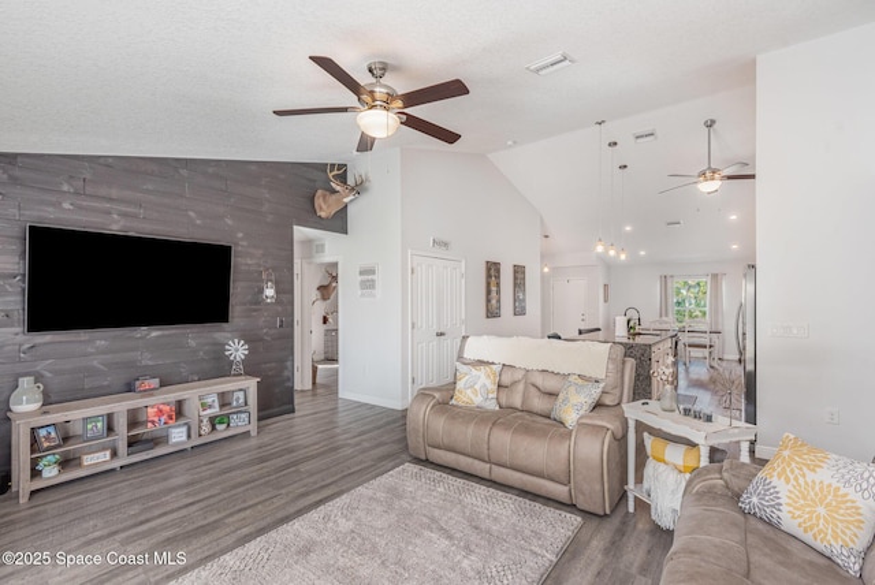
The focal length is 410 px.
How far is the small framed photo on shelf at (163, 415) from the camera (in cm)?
372.5
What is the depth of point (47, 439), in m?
3.137
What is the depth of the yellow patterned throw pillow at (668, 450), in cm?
251.2
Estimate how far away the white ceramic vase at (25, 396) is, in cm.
313.3
